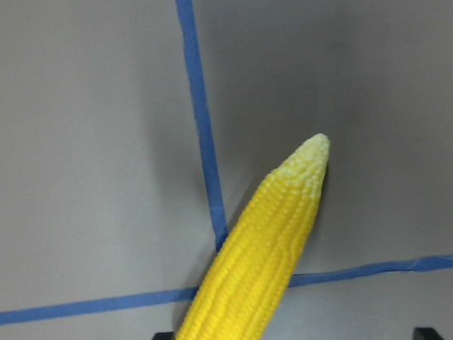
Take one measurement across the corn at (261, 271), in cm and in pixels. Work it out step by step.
Real size ≈ 4.9 cm
Opposite edges: (220, 251), (288, 285)
Apparent size = √((288 - 220)² + (285 - 251)²) = 76 px
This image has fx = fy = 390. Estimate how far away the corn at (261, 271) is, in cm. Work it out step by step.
Depth = focal length · real size / apparent size = 390 · 4.9 / 76 = 25.1 cm
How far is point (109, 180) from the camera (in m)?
0.266
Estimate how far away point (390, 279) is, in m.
0.287
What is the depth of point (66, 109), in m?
0.256
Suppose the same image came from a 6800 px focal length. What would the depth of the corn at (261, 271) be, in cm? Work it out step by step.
Depth = focal length · real size / apparent size = 6800 · 4.9 / 76 = 438.4 cm
